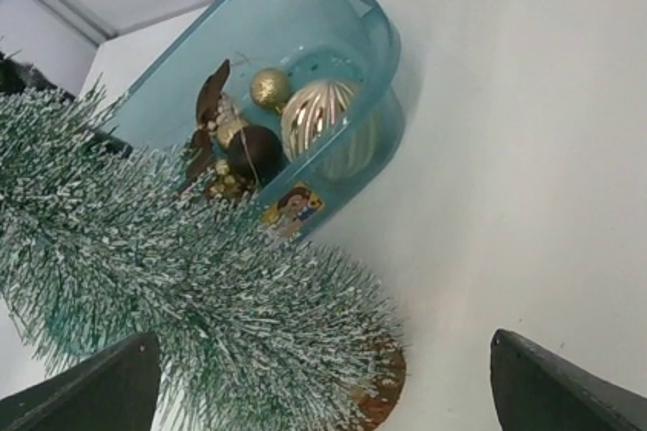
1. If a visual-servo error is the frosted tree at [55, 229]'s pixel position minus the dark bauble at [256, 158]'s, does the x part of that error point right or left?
left
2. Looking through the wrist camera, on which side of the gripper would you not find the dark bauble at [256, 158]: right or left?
right
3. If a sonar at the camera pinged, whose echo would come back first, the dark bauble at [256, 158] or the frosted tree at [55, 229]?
the frosted tree
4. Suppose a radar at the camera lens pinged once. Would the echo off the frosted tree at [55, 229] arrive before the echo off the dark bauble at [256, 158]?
yes
